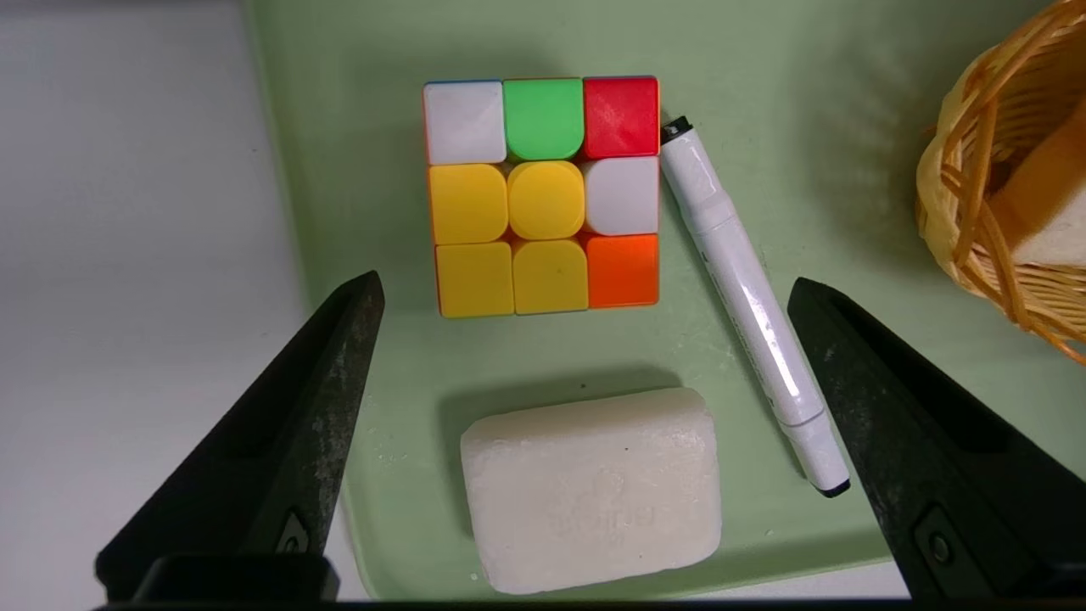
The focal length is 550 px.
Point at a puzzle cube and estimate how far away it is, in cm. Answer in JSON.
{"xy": [545, 223], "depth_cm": 13.2}
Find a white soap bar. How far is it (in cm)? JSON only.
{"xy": [590, 472], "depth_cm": 17.9}
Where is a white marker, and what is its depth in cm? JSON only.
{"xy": [710, 217], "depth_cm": 18.0}
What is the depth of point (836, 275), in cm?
20.2
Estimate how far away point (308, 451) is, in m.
0.08
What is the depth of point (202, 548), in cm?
6.1
